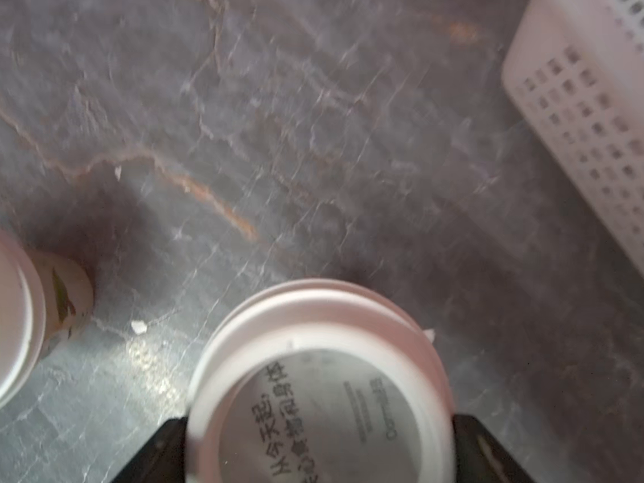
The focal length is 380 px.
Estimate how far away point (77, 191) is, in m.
0.213
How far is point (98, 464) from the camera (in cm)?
20.2
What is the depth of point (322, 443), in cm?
9.5
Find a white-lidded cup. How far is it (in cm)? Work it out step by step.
Pixel: (320, 444)
Edge pixels: (187, 425), (451, 425)
Size in the image = 451 − 187 = 264 px
Real size ≈ 6.1 cm
Distance = focal length × real size ÷ size in the image = 380 × 6.1 ÷ 264 = 8.8 cm
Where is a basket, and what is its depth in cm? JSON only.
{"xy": [620, 74], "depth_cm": 12.0}
